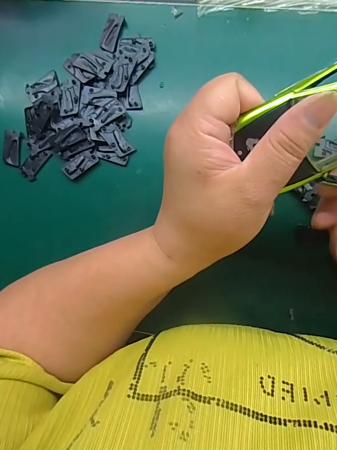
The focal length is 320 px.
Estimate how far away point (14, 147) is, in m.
0.306
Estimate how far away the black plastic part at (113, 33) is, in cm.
29.2
